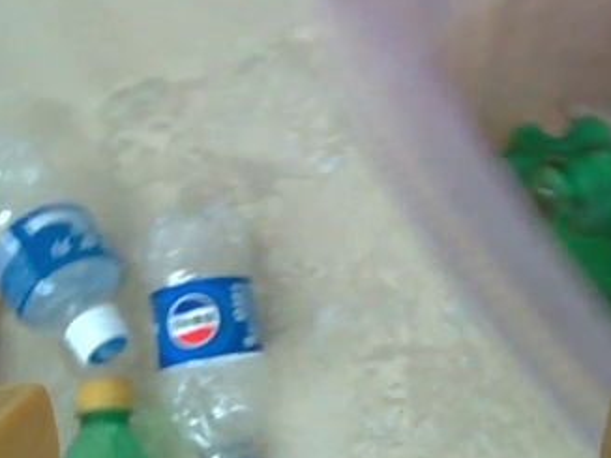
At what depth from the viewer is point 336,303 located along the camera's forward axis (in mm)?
438

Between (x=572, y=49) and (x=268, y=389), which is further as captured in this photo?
(x=268, y=389)

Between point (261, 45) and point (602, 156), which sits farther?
point (261, 45)

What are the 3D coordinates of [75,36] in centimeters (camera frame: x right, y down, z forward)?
(-17.4, -14.5, 55.0)

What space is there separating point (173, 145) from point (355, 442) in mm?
224

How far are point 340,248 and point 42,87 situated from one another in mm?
262

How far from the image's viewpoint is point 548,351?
0.373 feet

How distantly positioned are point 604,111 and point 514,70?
72mm

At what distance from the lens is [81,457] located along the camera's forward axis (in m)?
0.392

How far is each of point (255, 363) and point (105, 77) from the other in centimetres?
25.2

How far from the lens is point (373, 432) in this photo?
1.346ft

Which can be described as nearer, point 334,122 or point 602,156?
point 602,156

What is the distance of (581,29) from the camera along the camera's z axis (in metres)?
0.300

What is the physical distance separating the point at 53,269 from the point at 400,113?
0.329 m

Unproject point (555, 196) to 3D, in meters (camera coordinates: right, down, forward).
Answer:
(0.102, -0.013, 0.297)

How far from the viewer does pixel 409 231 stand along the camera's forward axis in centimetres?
44.1

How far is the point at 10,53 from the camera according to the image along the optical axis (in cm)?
55.9

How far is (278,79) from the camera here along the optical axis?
49.6cm

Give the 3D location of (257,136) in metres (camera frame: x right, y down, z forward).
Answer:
(-0.031, -0.062, 0.486)

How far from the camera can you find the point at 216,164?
19.13 inches

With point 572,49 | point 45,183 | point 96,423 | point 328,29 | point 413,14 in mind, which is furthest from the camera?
point 45,183

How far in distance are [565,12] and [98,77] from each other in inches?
13.97

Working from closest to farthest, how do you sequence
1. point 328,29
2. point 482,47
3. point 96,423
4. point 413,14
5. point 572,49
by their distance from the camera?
1. point 328,29
2. point 413,14
3. point 482,47
4. point 572,49
5. point 96,423
